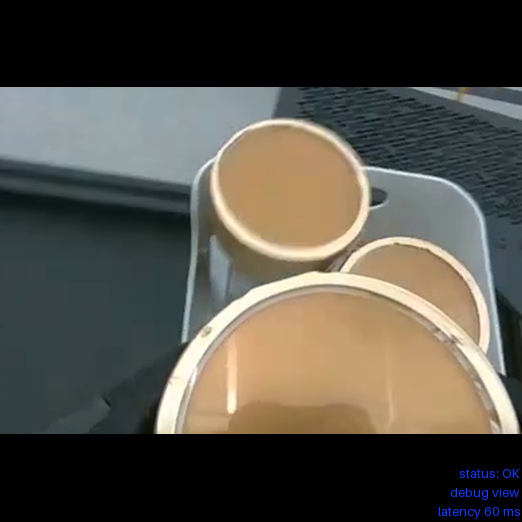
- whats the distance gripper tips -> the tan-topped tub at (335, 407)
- Estimated at 3.1 cm.
